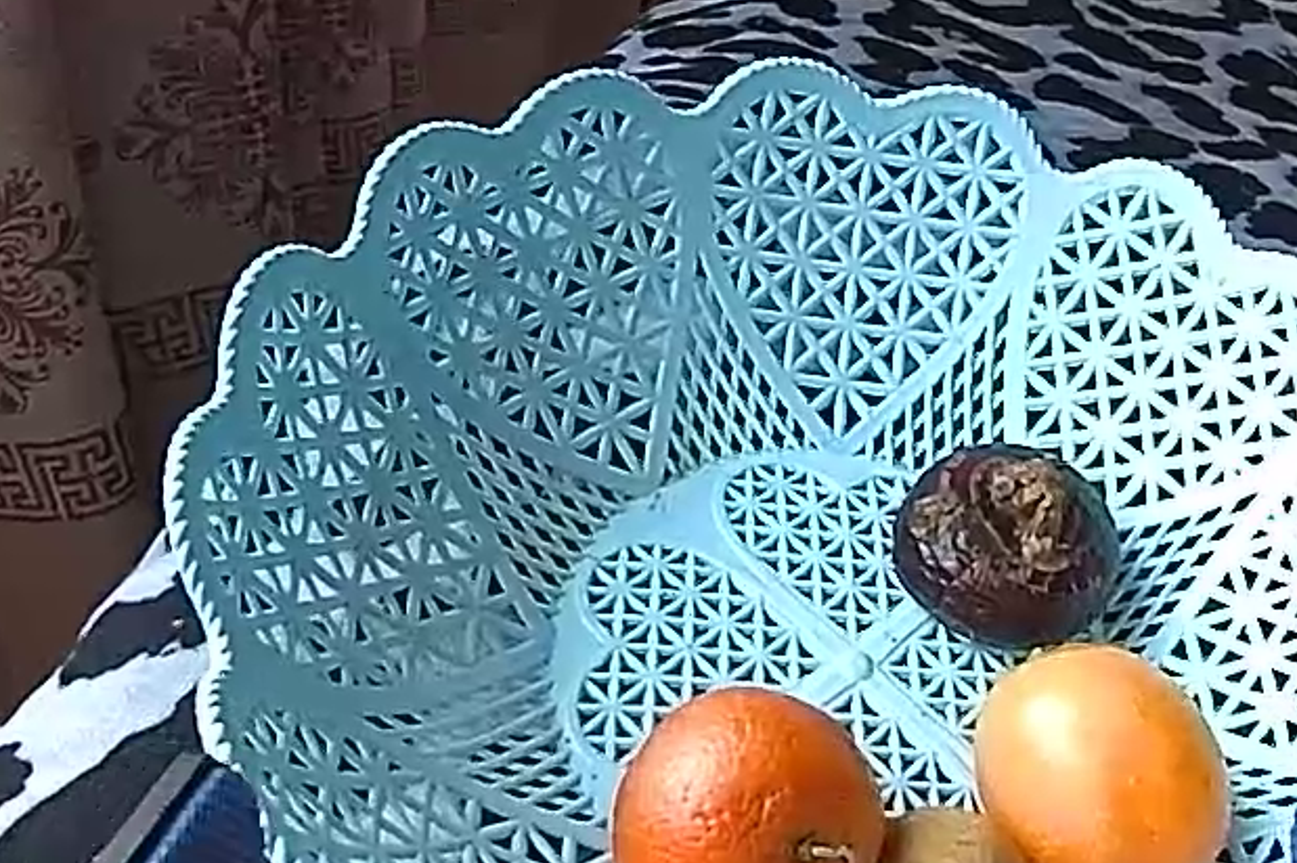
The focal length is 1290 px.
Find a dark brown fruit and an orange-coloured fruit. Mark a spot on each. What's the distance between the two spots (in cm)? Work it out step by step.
Dark brown fruit: pixel (1006, 541), depth ≈ 22.1 cm
Orange-coloured fruit: pixel (751, 815), depth ≈ 16.3 cm
Offset in the image plane ≈ 5.3 cm
Depth offset = 22.1 - 16.3 = 5.8 cm
Straight-line distance = √(offset in the image plane² + depth offset²) = √(5.3² + 5.8²) = 7.9 cm
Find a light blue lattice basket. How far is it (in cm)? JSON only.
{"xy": [529, 466], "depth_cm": 23.6}
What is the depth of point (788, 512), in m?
0.25
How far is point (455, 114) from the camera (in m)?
1.09
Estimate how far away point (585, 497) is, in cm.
23.8
